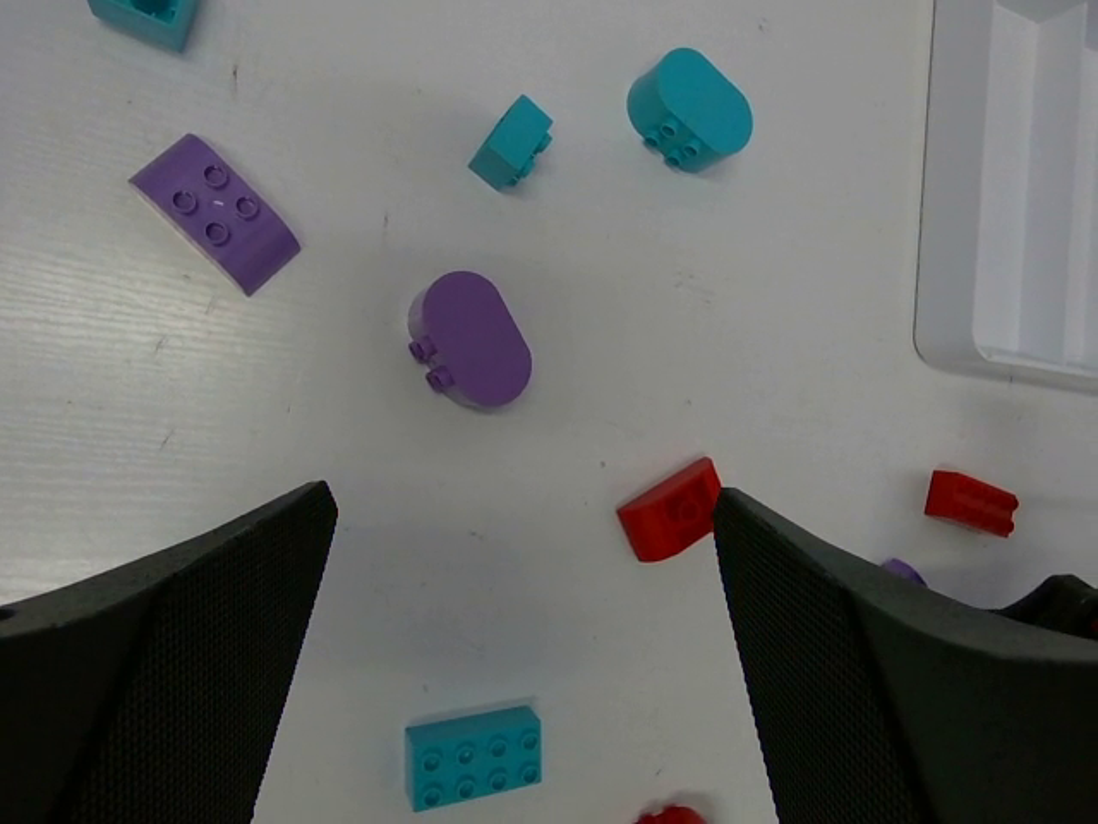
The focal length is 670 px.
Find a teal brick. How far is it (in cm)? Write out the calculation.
Pixel: (486, 754)
Edges: (407, 770), (541, 744)
Apparent size = √((541 − 407)² + (770 − 744)²) = 136 px
Actual size ≈ 6.4 cm
Distance from the camera = focal length × actual size ÷ apparent size = 670 × 6.4 ÷ 136 = 31.5 cm
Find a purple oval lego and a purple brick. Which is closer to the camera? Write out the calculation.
Purple oval lego: at (458, 321), depth ≈ 29.2 cm
Purple brick: at (189, 181), depth ≈ 26.0 cm
Depths: 26.0 < 29.2
Answer: purple brick
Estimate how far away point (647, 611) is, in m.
0.366
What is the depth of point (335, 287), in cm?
30.1
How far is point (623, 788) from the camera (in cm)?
36.3
